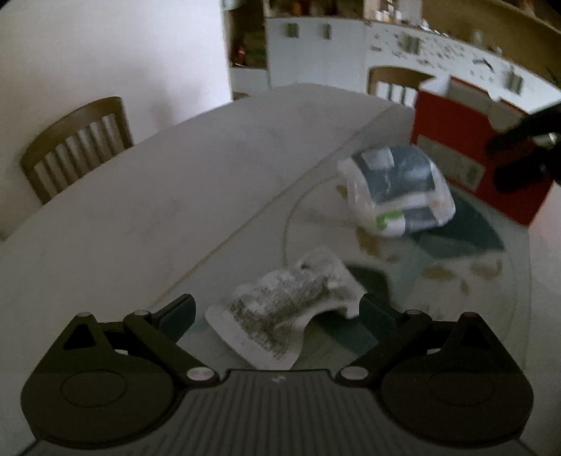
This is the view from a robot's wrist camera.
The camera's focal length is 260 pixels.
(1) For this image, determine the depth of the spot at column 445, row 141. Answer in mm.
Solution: 259 millimetres
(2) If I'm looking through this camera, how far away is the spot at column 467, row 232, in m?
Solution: 0.222 metres
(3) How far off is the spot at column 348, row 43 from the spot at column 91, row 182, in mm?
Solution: 2139 millimetres
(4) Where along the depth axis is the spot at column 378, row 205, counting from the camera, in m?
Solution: 0.204 metres
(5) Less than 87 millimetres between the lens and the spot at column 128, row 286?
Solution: no
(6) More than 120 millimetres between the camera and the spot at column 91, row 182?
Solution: yes
